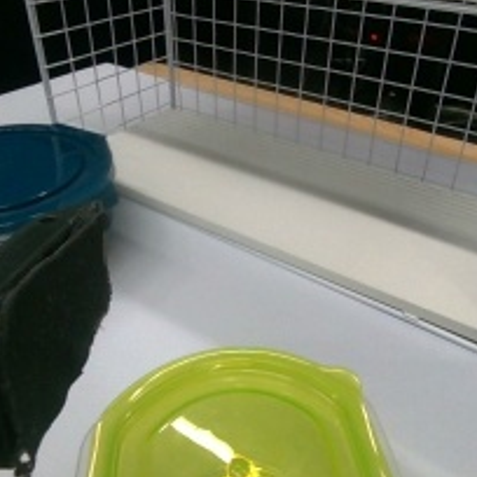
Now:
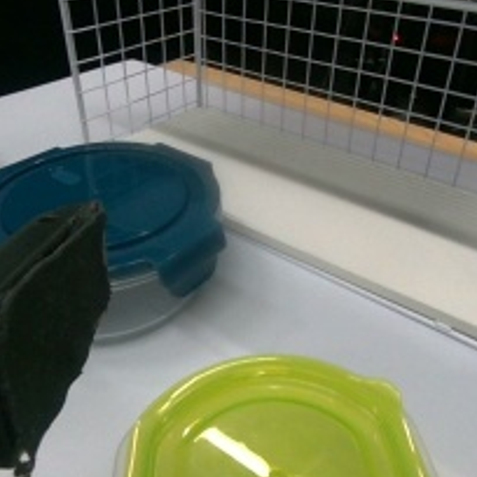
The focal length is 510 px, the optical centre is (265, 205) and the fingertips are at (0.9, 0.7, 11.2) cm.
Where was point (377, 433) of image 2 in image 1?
[338, 419]
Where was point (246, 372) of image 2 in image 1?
[213, 365]
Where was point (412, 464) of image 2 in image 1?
[370, 447]
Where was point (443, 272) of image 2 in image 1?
[411, 264]
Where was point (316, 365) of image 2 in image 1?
[281, 358]
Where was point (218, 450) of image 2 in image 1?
[185, 437]
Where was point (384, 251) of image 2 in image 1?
[353, 245]
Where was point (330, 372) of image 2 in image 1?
[295, 364]
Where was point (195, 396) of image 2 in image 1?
[161, 388]
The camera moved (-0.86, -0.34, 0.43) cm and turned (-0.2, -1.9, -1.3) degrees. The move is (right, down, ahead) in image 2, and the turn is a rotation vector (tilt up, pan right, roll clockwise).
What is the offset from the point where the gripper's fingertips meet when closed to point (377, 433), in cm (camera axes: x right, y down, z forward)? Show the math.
Same point in image 1: (338, 419)
Lens distortion: small
Without the rotation = (338, 419) rotated by (0.2, 1.9, 1.3) degrees = (350, 420)
Disparity in x = 350 − 377 = -27 px
Pixels from centre = 350 − 265 = 85 px
Depth = (focal length × move right − pixels from centre × move ahead) / disparity = (510 × (-0.86) − 85 × 0.43) / (-27) = (-438.6 − 36.55) / (-27) = -475.15 / (-27) = 17.6 cm
Right of the camera = (x − centre x) × depth / focal length = (377 − 265) × 17.6 / 510 = 3.9 cm
Down from the camera = (y − centre y) × depth / focal length = (433 − 205) × 17.6 / 510 = 7.9 cm
From the fingertips = (right, down, depth) − fingertips = (3.9, 7.9, 17.6) − (0.9, 0.7, 11.2) = (3.0, 7.2, 6.4) cm
Would closing now pinch that exact spot? no
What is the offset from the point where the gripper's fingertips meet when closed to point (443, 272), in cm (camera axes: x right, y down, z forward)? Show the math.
Same point in image 1: (411, 264)
Lens distortion: small
Without the rotation = (411, 264) rotated by (0.2, 1.9, 1.3) degrees = (428, 266)
Disparity in x = 428 − 443 = -15 px
Pixels from centre = 428 − 265 = 163 px
Depth = (focal length × move right − pixels from centre × move ahead) / disparity = (510 × (-0.86) − 163 × 0.43) / (-15) = (-438.6 − 70.09) / (-15) = -508.69 / (-15) = 33.9 cm
Right of the camera = (x − centre x) × depth / focal length = (443 − 265) × 33.9 / 510 = 11.8 cm
Down from the camera = (y − centre y) × depth / focal length = (272 − 205) × 33.9 / 510 = 4.5 cm
From the fingertips = (right, down, depth) − fingertips = (11.8, 4.5, 33.9) − (0.9, 0.7, 11.2) = (10.9, 3.8, 22.7) cm
Would closing now pinch that exact spot? no
